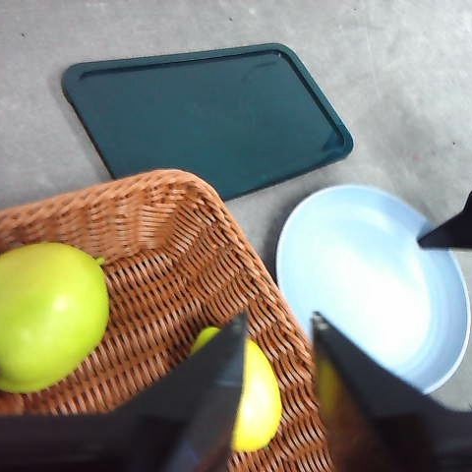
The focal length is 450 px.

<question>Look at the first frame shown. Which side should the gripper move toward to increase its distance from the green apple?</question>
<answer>Right.</answer>
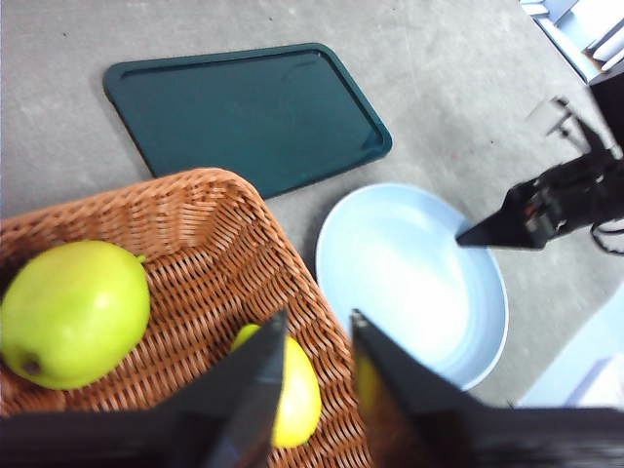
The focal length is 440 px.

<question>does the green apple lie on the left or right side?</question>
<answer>Left.</answer>
